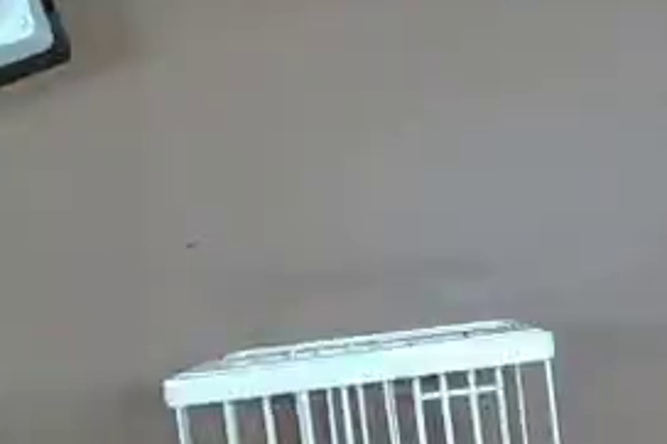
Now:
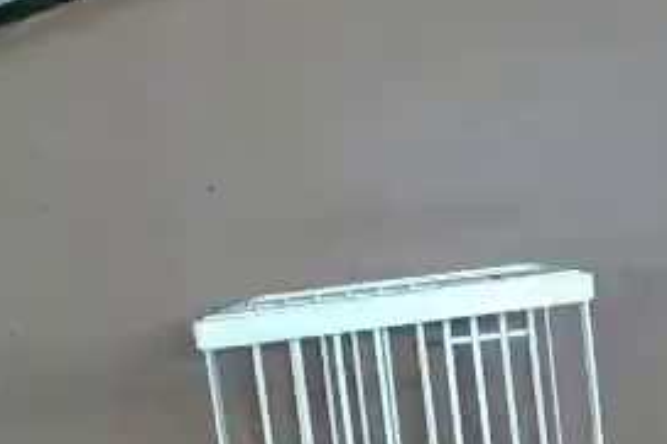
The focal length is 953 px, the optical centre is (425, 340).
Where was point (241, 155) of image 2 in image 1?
[218, 216]
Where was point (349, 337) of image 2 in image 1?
[322, 393]
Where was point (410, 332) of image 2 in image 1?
[380, 389]
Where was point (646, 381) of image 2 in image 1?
[613, 436]
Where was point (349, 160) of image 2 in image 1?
[322, 221]
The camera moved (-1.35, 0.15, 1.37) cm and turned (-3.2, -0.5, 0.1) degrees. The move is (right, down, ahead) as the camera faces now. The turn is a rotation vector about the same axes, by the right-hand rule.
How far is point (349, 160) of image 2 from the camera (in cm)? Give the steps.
Match in image 1: (322, 221)
Lens distortion: small
With the camera's turn undone = (322, 221) rotated by (3.2, 0.5, -0.1) degrees = (329, 167)
Shift in x = 329 − 349 = -20 px
Pixels from centre = 329 − 425 = -96 px
Depth = (focal length × move right − pixels from centre × move ahead) / shift = (953 × (-1.35) − (-96) × 1.37) / (-20) = (-1286.55 − (-131.52)) / (-20) = -1155.03 / (-20) = 57.8 cm
